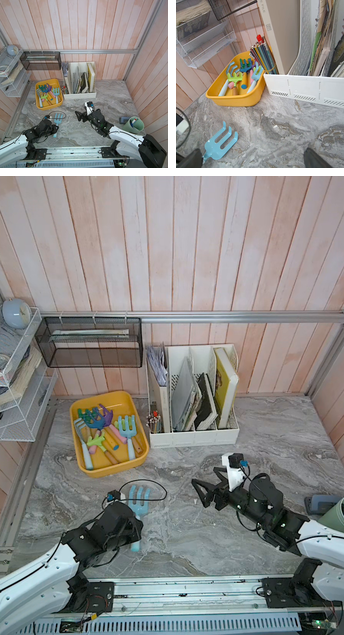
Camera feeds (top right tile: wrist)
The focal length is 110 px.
Question: How far must I push the gripper forward so the fingertips line up with the white slotted file organizer at (338, 92) (centimeters)? Return JSON.
Answer: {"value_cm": 16.8}

Question: Distance from the jaw tips to the upright beige file box at (279, 41) along the approach axis (centimeters)? Return JSON.
Answer: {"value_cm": 23.8}

Question: gripper has to go right for the upright beige file box at (279, 41)? Return JSON.
Answer: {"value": true}

Question: I need to center on the white slotted file organizer at (338, 92). Shift left or right? Return JSON.
Answer: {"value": "right"}

